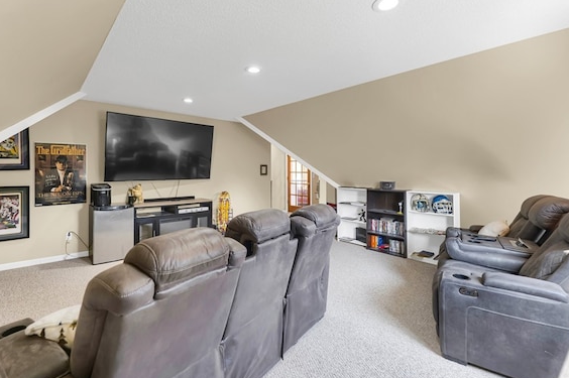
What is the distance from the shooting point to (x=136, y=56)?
268 cm

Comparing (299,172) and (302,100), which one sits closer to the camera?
(302,100)

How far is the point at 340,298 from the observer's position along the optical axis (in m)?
2.95

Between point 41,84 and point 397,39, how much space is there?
10.7 feet

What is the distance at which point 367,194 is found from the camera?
4.67m

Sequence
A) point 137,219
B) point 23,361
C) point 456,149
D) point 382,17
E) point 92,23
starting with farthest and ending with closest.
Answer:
point 137,219 → point 456,149 → point 382,17 → point 92,23 → point 23,361

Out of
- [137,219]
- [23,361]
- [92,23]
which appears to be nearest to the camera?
[23,361]

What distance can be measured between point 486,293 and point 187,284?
1875mm

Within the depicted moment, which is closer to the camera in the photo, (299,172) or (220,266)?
(220,266)

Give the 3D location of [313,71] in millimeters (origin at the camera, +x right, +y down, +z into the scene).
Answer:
(328, -1382, 3250)

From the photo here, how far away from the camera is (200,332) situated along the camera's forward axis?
1210mm

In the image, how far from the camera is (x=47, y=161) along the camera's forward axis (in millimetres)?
3734

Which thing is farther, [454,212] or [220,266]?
[454,212]

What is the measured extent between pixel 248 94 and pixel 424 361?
3.66m

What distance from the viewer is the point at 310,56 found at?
113 inches

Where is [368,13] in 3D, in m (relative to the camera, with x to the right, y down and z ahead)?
(0.63, -1.33, 2.12)

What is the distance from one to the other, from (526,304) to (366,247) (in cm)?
298

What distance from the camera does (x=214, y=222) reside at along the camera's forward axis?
577cm

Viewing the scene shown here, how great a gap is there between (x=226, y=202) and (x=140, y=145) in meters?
2.09

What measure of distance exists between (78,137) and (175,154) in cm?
145

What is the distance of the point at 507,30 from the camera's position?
2.50 metres

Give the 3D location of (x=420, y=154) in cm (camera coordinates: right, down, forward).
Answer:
(182, -46, 383)

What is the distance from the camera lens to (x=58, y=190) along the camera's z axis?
151 inches
